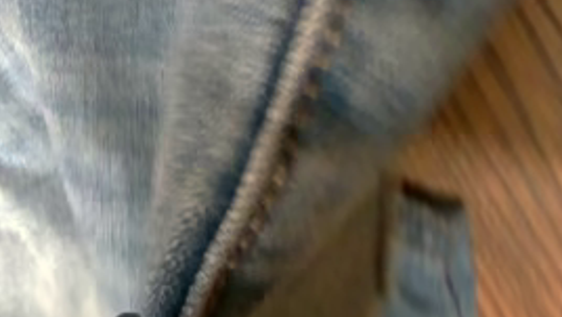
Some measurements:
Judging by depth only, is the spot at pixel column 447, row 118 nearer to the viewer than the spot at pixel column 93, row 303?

yep

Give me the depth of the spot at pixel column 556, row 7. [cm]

Its depth is about 16.1 centimeters.

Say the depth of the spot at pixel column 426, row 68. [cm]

About 17.8 centimeters from the camera.

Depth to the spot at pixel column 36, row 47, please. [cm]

20.3 centimeters, roughly.

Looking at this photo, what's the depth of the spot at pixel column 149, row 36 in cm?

Approximately 19.7 centimeters.

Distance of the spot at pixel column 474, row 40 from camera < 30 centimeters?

yep

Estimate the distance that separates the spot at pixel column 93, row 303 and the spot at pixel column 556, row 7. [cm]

roughly 18.4 centimeters

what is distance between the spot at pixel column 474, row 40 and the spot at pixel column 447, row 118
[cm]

Roughly 2.1 centimeters.

